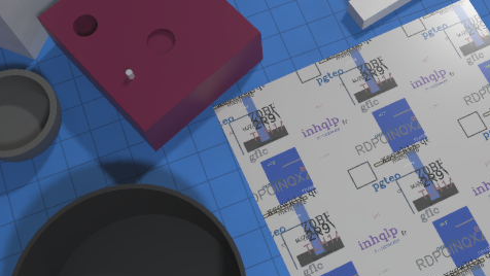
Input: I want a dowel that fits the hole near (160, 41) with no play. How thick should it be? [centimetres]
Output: roughly 2 cm
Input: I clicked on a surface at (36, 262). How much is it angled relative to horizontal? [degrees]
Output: roughly 88°
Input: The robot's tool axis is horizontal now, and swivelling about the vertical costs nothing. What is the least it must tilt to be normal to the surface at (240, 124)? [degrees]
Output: roughly 90°
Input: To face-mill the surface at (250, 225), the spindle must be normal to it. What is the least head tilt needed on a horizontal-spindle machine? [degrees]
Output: roughly 90°
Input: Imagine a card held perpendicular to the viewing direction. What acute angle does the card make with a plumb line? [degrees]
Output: roughly 71°
